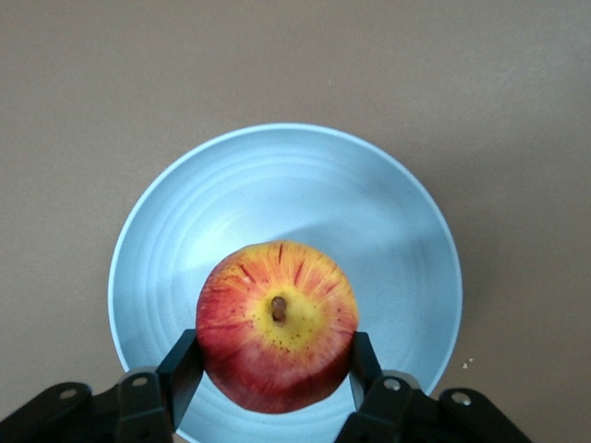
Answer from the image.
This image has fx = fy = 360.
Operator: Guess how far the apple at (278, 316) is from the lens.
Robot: Around 5.4in.
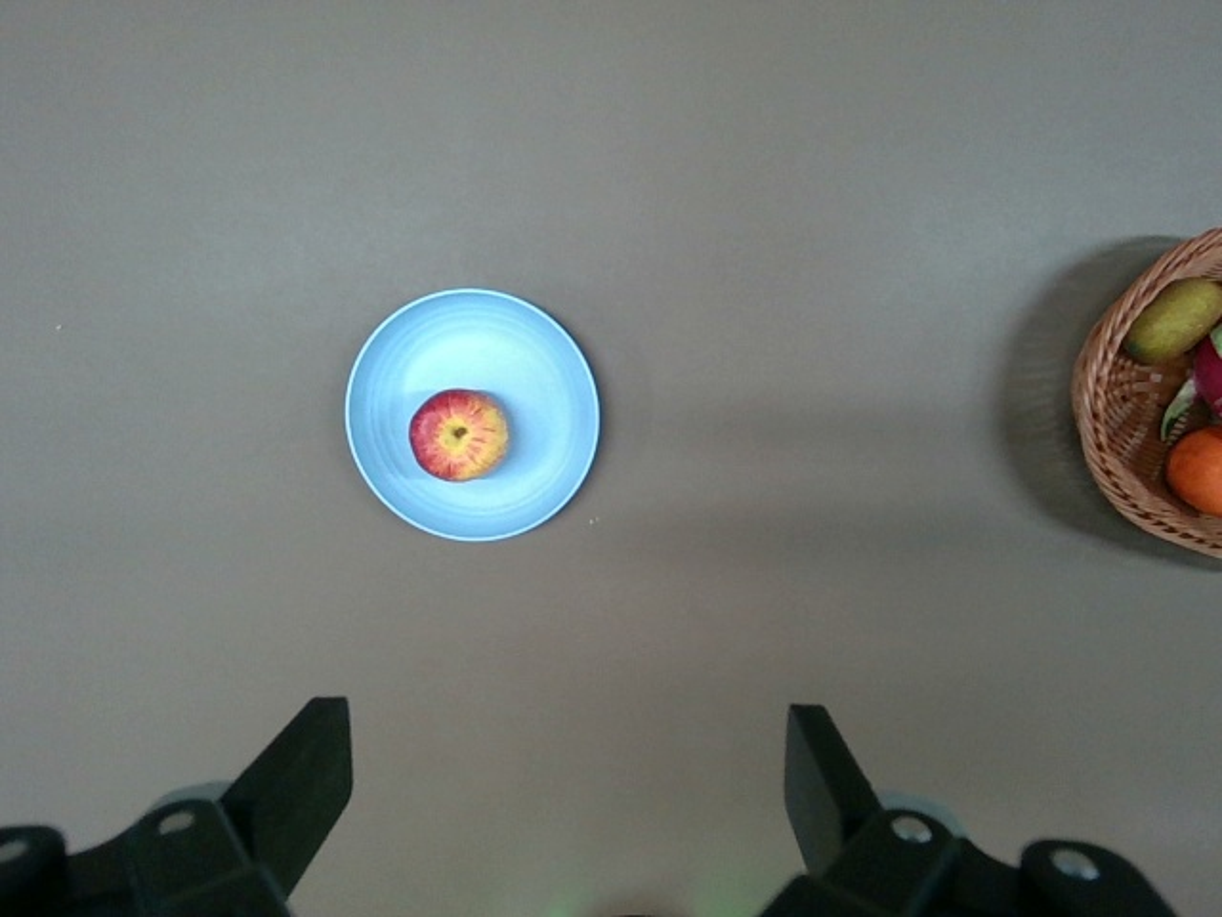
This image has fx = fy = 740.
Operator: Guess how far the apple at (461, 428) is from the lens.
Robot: Around 21.5in.
